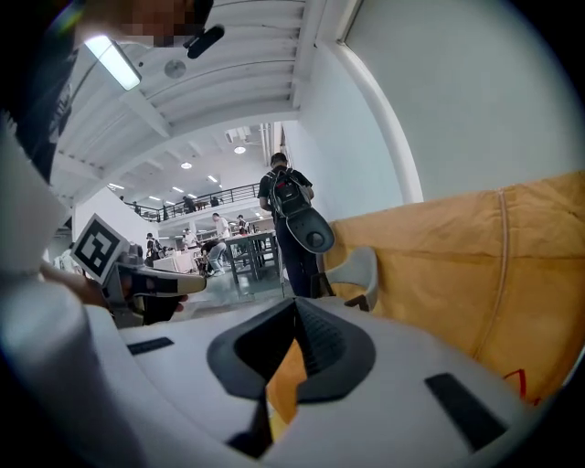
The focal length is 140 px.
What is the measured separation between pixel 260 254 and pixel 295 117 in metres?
2.243

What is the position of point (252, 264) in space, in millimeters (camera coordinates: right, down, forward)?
(-664, 554, 2127)

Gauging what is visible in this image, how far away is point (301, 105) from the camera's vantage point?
1.513 meters

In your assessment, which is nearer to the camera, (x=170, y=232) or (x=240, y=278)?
(x=240, y=278)

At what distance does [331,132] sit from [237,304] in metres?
2.114

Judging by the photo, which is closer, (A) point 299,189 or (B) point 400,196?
(B) point 400,196

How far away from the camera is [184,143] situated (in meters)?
1.534

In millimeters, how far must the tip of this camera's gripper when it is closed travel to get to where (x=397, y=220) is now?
732

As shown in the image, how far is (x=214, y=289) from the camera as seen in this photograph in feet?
6.655

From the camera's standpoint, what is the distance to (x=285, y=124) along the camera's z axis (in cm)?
255.9

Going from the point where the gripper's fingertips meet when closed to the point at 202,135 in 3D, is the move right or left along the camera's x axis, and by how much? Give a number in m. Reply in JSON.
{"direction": "left", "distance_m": 1.330}

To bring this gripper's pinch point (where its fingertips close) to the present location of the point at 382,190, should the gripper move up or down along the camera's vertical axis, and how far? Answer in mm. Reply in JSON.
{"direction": "up", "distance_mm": 284}

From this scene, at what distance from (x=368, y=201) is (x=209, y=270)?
11.182 ft

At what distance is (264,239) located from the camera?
7.274 ft

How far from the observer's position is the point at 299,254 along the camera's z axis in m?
1.435

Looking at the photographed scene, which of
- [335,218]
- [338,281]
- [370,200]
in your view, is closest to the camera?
[370,200]

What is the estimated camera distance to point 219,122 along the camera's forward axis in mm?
1460

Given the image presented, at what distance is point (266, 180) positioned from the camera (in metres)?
1.317

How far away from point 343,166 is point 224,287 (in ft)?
7.767

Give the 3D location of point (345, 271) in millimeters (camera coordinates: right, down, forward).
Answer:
(379, 305, 948)

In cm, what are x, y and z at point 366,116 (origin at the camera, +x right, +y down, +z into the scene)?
(43.6, -68.9, 63.7)

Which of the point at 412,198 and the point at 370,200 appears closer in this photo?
the point at 412,198

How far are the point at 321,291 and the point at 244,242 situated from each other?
151.2 centimetres

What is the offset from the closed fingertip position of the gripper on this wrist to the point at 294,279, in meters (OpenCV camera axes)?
(0.014, 0.483, 1.348)

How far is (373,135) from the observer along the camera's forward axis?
0.644 meters

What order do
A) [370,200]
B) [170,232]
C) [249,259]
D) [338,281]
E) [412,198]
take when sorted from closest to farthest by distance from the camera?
[412,198] → [370,200] → [338,281] → [249,259] → [170,232]

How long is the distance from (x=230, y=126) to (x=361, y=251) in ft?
7.349
